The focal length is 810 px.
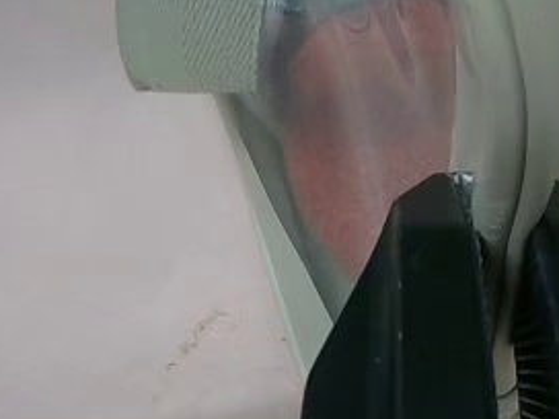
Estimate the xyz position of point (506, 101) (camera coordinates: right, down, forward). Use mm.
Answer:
(21, -10, 72)

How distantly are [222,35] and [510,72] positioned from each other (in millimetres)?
73

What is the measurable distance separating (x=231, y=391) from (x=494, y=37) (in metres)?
0.134

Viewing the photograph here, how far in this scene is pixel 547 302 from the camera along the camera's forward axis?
0.068m

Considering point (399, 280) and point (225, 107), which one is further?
point (225, 107)

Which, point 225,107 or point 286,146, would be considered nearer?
point 286,146

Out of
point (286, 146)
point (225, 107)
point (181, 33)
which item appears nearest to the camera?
point (181, 33)

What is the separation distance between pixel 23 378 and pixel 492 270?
5.52 inches

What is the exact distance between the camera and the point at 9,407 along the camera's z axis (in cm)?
19.1

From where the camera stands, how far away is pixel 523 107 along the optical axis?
7.2 centimetres

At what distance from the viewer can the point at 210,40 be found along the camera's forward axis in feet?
0.449

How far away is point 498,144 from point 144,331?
0.449ft

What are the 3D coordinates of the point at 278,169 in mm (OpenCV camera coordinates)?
(0, -9, 188)

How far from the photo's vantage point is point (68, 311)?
0.657ft

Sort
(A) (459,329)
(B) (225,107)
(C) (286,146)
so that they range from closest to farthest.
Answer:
(A) (459,329)
(C) (286,146)
(B) (225,107)

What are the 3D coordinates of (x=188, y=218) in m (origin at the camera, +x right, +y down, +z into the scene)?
(-0.022, 0.002, 0.209)

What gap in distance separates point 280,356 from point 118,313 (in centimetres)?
3.9

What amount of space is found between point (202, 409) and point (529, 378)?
123 mm

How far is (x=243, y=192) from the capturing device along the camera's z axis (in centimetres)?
21.1

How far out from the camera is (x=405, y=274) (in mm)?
70

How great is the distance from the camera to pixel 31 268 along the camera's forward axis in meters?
0.206

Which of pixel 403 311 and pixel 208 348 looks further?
pixel 208 348

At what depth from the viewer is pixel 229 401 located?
18.8cm
